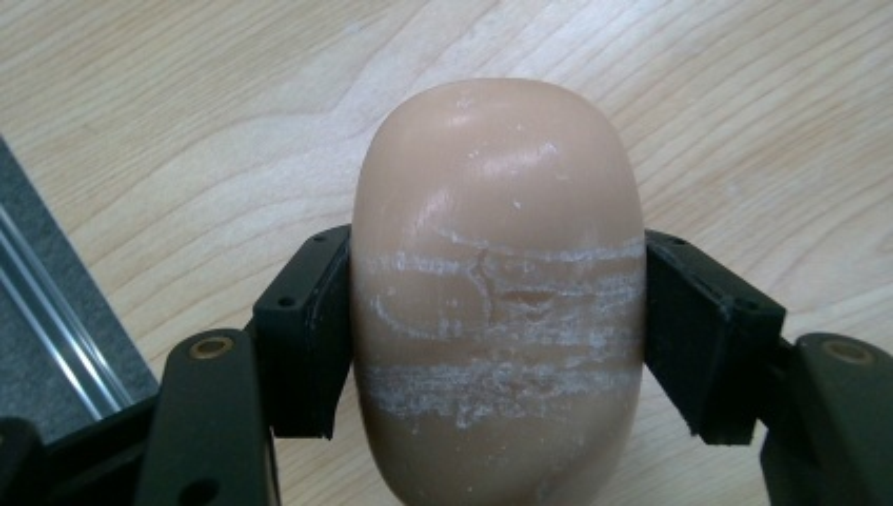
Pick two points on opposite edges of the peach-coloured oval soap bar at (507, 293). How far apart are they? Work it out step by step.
Actual span: about 4.8 cm
Endpoints: (352, 293), (643, 293)
Apparent span = 643 - 352 = 291 px
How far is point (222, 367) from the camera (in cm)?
6.2
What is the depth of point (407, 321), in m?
0.071
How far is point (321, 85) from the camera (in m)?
0.135
